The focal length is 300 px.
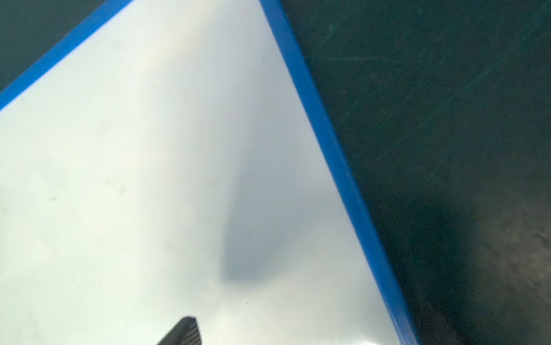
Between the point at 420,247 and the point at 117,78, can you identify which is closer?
the point at 420,247

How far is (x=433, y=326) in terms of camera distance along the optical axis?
0.087 metres

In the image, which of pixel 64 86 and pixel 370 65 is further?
pixel 64 86

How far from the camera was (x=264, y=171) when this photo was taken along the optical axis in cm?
10.5

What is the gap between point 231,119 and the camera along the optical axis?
107mm

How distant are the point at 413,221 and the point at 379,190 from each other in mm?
14

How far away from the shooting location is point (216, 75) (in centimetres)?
10.6

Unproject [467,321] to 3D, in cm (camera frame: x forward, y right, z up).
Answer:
(8.8, 6.0, -4.3)

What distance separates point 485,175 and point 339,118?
4.6cm

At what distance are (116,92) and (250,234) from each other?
73 mm

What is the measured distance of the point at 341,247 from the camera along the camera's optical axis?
9.9 centimetres

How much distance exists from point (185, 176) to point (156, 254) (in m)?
0.035

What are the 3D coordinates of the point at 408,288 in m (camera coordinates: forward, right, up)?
(0.093, 0.043, -0.035)

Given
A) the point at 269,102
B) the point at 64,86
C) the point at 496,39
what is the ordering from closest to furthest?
1. the point at 496,39
2. the point at 269,102
3. the point at 64,86

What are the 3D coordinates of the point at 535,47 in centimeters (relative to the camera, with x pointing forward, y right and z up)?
(7.3, 7.0, 3.1)

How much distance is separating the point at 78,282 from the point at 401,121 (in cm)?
15.0

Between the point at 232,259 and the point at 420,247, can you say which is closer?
the point at 420,247

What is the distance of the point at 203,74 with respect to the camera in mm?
108

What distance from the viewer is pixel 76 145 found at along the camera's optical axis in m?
0.132

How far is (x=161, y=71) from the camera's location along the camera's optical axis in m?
0.113

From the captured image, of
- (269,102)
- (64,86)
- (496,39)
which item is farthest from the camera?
(64,86)

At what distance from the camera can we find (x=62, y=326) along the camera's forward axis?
15.0cm

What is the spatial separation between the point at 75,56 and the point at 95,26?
1.5 centimetres
